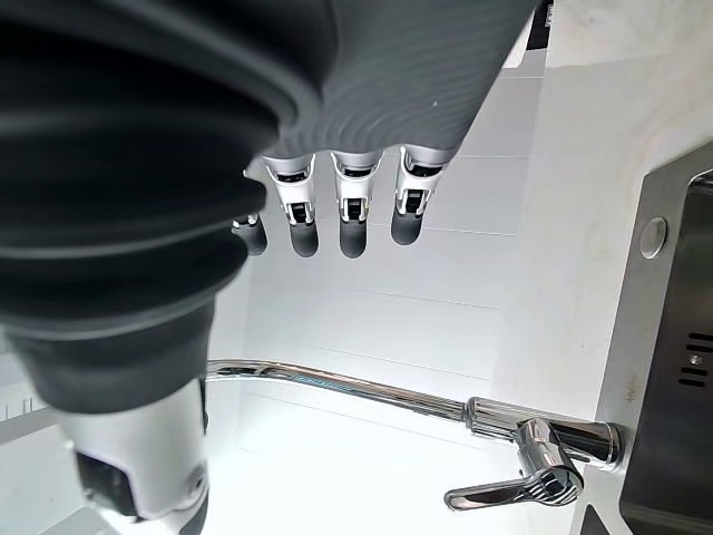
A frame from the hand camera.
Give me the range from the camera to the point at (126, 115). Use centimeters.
approximately 4.5 cm
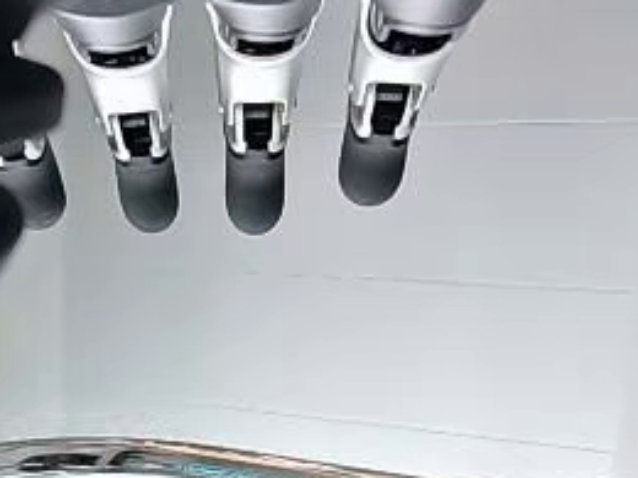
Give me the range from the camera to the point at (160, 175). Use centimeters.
approximately 17.9 cm
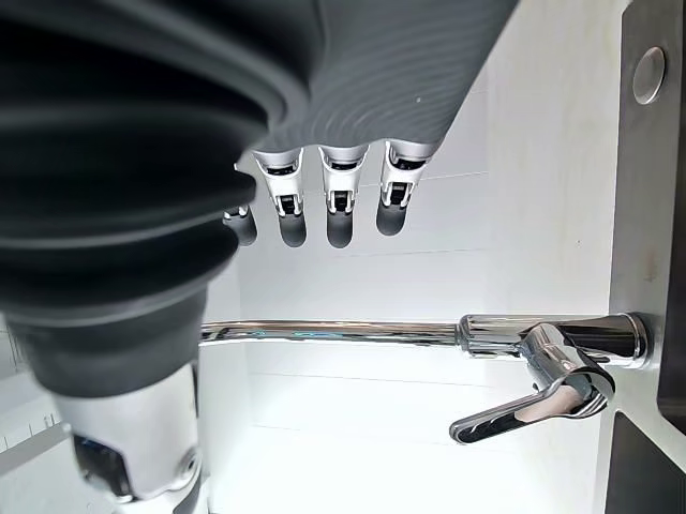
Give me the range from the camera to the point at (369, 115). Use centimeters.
approximately 8.9 cm
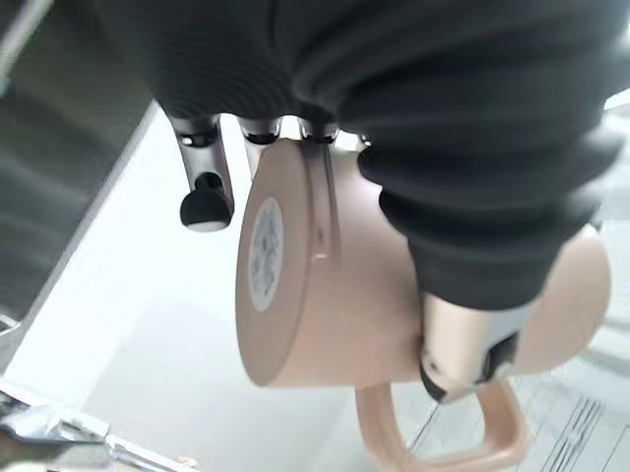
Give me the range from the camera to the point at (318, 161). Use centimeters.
approximately 8.3 cm
